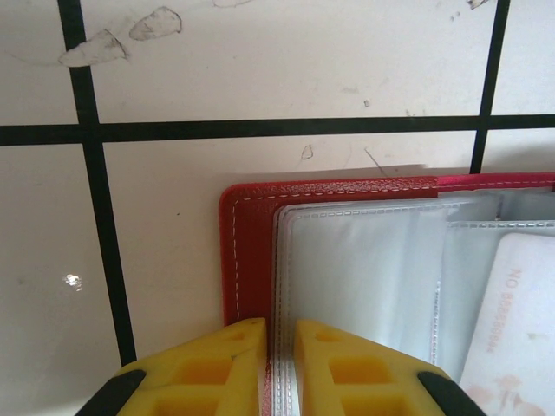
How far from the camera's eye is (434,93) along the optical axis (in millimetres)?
88

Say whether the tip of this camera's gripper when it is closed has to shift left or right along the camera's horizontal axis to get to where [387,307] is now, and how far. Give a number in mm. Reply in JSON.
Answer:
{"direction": "right", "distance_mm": 30}

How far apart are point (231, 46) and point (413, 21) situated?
0.04 m

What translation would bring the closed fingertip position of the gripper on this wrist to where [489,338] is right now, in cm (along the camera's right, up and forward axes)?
(6.3, -0.5, 0.9)

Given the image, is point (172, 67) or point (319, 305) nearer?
point (172, 67)

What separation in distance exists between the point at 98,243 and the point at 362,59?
7.5 centimetres

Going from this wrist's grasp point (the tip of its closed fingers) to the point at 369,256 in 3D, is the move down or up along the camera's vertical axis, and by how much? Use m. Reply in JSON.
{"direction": "up", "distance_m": 0.022}

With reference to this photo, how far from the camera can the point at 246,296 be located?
0.293 ft

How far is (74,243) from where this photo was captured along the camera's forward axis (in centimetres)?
7.7

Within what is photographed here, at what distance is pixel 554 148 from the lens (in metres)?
0.10

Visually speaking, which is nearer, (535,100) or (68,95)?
(68,95)

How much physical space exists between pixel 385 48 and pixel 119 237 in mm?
77

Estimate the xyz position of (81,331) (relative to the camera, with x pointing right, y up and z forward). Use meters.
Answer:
(-0.048, -0.030, 0.083)

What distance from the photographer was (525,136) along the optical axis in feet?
0.33

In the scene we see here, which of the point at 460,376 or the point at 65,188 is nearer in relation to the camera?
the point at 65,188

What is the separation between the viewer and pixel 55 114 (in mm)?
69

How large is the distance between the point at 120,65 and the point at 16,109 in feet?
0.07

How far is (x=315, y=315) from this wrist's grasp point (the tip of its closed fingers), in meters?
0.01

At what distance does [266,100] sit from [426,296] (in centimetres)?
7.1

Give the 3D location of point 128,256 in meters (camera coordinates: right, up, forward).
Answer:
(-0.035, -0.011, 0.081)

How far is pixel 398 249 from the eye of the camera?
0.300 feet

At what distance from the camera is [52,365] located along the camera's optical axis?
0.08 meters

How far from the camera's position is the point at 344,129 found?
0.09 metres

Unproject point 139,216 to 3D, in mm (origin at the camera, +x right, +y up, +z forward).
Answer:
(-31, -1, 79)

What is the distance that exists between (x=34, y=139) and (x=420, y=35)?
9.0cm
